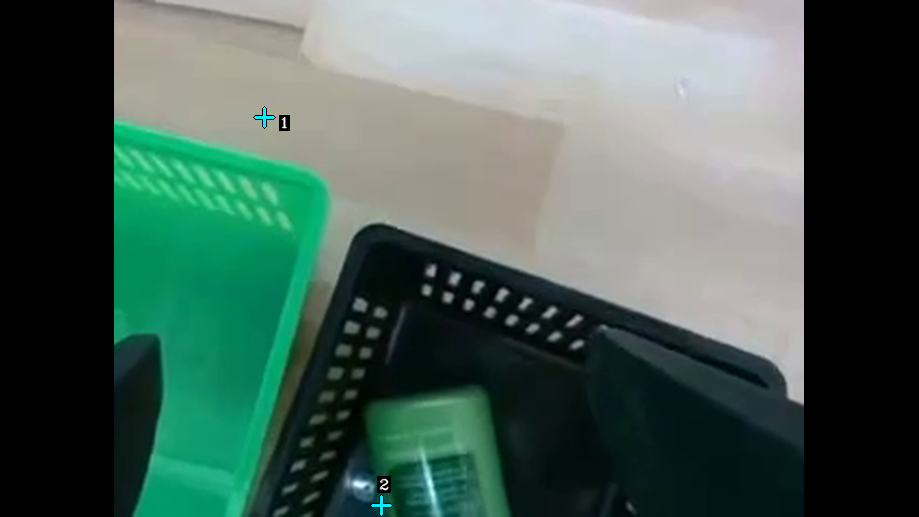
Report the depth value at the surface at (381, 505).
23.1 centimeters
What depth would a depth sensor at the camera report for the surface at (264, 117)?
24.7 centimeters
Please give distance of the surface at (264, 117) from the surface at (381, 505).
14.0 centimeters
